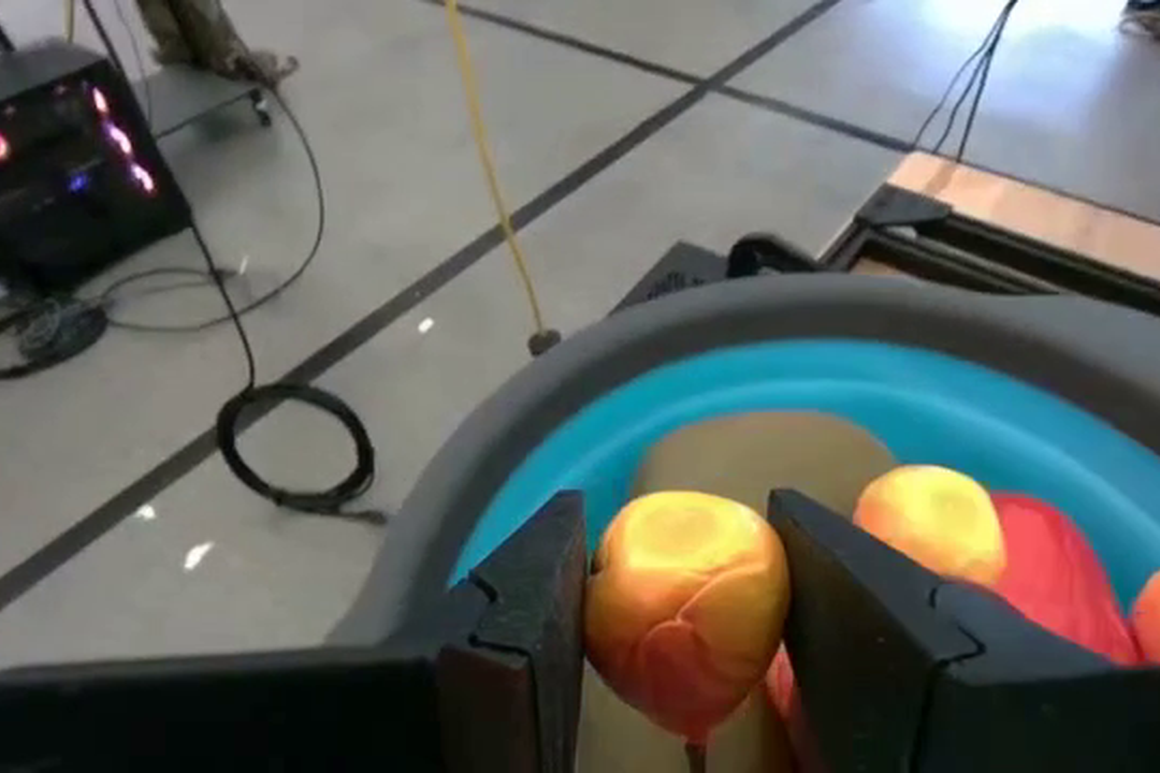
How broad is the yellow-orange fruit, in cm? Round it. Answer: 3
